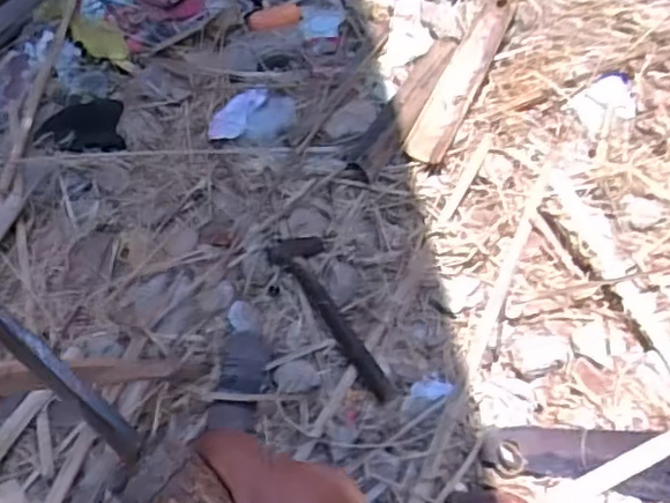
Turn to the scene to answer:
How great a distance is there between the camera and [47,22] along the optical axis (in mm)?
1087

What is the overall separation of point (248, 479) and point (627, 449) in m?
0.606

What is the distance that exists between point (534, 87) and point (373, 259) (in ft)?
1.372

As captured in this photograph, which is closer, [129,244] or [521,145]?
[129,244]

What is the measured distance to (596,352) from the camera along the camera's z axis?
33.61 inches

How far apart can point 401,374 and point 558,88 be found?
0.544 meters

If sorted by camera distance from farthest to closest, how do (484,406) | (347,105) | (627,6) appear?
1. (627,6)
2. (347,105)
3. (484,406)

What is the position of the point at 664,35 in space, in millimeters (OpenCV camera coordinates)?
(532, -349, 1191)

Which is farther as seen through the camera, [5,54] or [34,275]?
[5,54]

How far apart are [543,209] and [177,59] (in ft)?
1.831

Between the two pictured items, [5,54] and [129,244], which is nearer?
[129,244]

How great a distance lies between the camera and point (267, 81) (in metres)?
1.066

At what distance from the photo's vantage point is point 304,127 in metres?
0.992

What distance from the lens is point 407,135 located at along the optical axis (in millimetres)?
1013

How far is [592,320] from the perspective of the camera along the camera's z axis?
0.870m

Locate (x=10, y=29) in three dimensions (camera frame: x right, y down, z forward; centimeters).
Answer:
(-47.7, -32.7, 106.8)

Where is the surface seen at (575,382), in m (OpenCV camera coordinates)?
(0.271, 0.147, 0.831)

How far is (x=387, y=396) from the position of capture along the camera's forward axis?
796 mm

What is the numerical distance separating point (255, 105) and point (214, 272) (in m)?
0.282

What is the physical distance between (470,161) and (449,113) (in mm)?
81

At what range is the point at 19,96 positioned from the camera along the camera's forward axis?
3.287ft

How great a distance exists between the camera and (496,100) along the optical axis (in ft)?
3.589

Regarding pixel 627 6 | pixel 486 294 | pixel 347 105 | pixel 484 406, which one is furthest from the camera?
pixel 627 6
